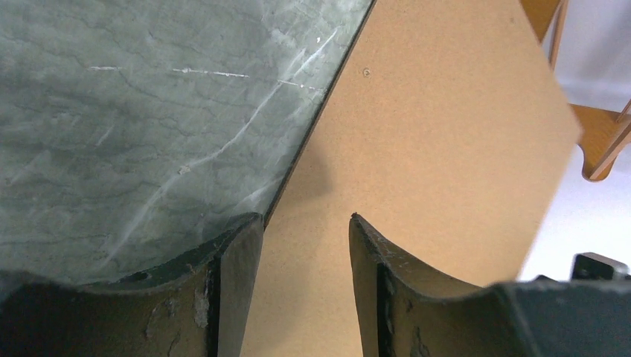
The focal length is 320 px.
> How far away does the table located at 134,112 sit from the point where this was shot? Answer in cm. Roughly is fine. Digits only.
9
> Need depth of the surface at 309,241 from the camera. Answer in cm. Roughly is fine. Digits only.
17
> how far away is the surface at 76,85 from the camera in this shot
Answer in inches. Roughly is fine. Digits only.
3
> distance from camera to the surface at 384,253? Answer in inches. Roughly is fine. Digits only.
4
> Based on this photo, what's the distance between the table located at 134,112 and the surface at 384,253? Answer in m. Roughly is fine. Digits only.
0.08
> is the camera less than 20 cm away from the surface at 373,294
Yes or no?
yes
